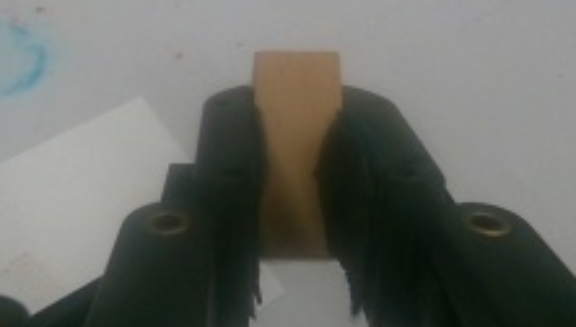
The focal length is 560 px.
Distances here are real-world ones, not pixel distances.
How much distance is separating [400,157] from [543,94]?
24.4 centimetres

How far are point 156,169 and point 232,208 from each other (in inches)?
6.25

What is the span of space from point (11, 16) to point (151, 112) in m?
0.085

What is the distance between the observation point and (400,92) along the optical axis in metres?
0.281

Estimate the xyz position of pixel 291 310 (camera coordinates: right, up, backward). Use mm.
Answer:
(1, -55, -217)

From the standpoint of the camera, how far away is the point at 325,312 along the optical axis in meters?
0.220

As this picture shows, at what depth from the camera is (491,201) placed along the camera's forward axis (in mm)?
261

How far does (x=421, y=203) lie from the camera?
81 millimetres

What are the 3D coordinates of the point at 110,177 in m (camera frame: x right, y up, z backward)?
(-0.073, -0.006, -0.226)

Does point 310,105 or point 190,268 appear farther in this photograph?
point 310,105

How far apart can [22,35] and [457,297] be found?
24.4cm

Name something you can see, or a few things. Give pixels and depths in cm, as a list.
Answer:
- small tan wooden block [297,84]: 11.1 cm

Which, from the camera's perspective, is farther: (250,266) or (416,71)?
(416,71)

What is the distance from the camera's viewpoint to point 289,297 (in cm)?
22.0

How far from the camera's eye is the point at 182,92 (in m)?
0.254

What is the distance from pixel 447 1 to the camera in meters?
0.322

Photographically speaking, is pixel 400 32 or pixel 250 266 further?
pixel 400 32

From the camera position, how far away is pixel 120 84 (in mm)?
249
